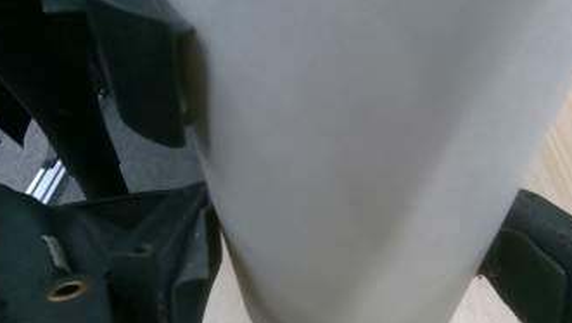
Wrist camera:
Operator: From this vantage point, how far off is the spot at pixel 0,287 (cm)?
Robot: 26.7 cm.
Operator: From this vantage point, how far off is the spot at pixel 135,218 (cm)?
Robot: 42.6 cm.
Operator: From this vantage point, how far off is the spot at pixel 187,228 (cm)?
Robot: 7.8 cm.
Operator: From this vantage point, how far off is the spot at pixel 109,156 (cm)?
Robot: 48.1 cm.
